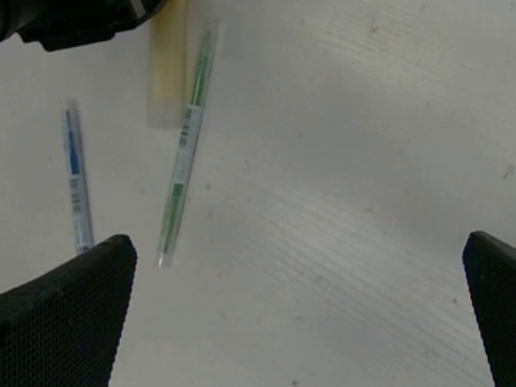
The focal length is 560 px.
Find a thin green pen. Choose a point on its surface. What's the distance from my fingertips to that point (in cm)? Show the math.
Where the fingertips would meet: at (299, 232), depth: about 14.9 cm
Thin green pen: at (190, 131), depth: about 34.4 cm
Forward = object depth - fingertip depth = 34.4 - 14.9 = 19.5 cm
Right of the fingertips: about -6.9 cm
Down from the fingertips: about -3.9 cm
Total distance = sqrt(forward^2 + right^2 + down^2) = sqrt(19.5^2 + (-6.9)^2 + (-3.9)^2) = 21.0 cm
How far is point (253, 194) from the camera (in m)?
0.324
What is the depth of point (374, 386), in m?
0.289
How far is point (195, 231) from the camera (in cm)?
33.9
